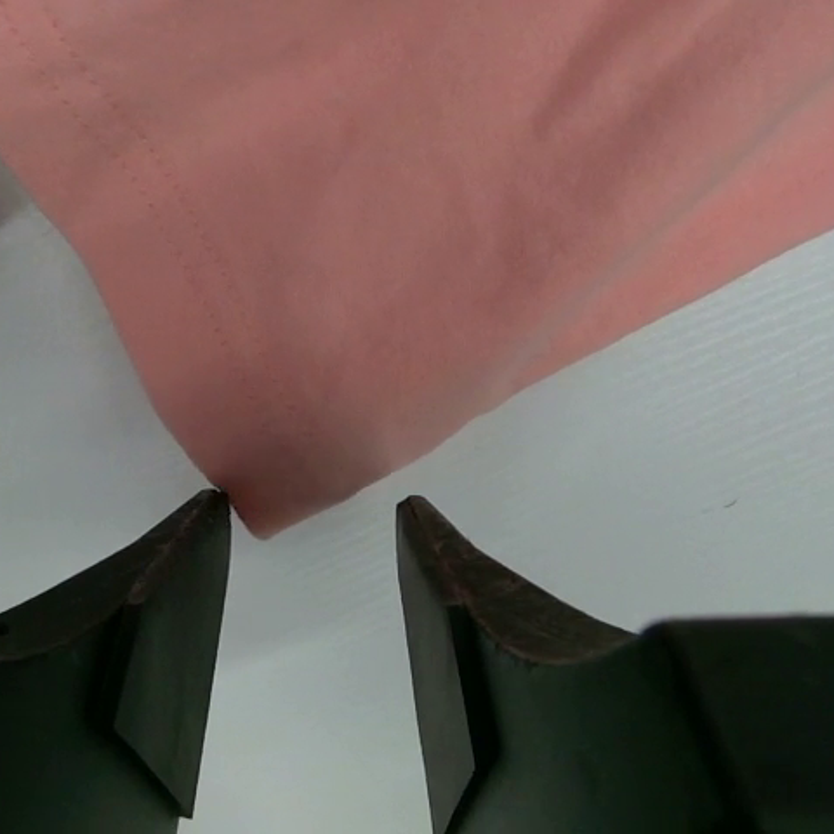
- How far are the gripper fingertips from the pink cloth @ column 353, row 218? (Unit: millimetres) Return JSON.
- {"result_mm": 60}
